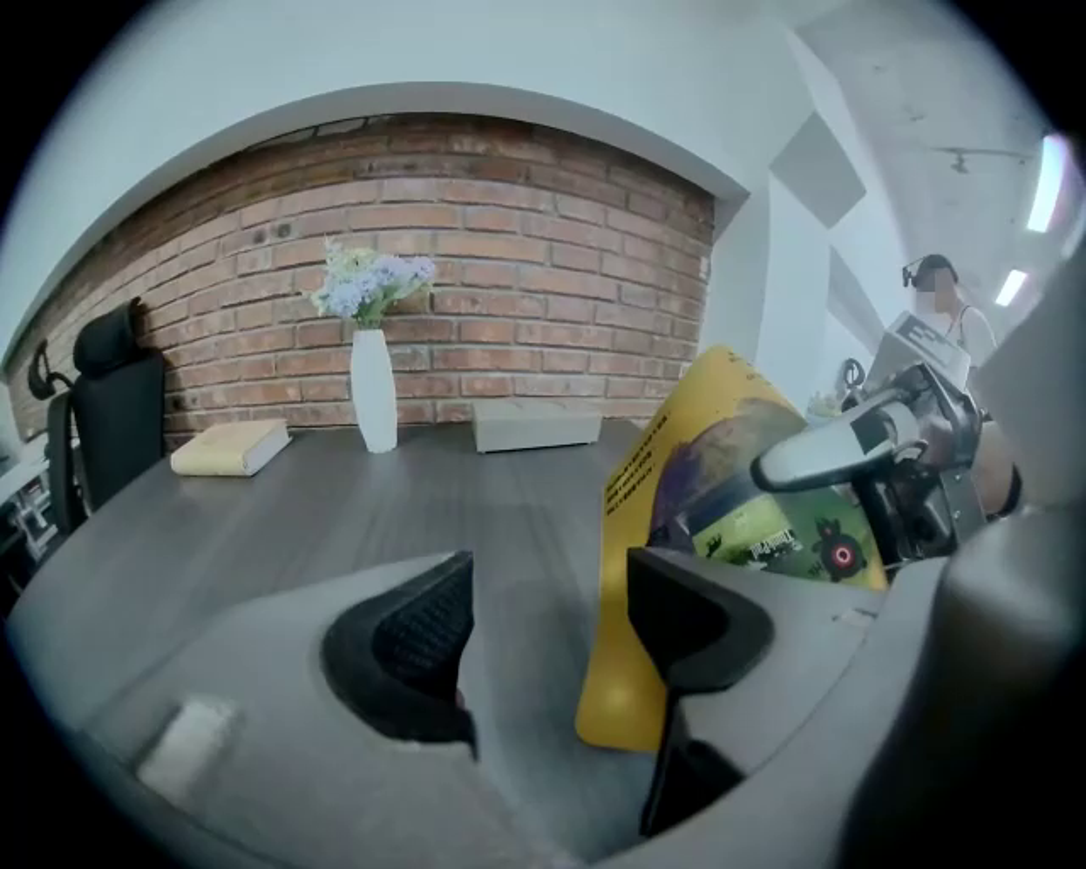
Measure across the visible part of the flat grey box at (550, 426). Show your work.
Physical size ~ 24.7 cm
Edges: (472, 426), (601, 426)
Size in pixels = 601 - 472 = 129 px
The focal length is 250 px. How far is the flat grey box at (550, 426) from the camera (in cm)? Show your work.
Depth = focal length * physical size / size in pixels = 250 * 24.7 / 129 = 47.9 cm
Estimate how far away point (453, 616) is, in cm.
7.3
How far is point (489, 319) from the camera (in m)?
0.508
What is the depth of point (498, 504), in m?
0.323
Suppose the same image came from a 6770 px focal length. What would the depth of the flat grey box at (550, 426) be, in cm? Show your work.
Depth = focal length * physical size / size in pixels = 6770 * 24.7 / 129 = 1296.3 cm
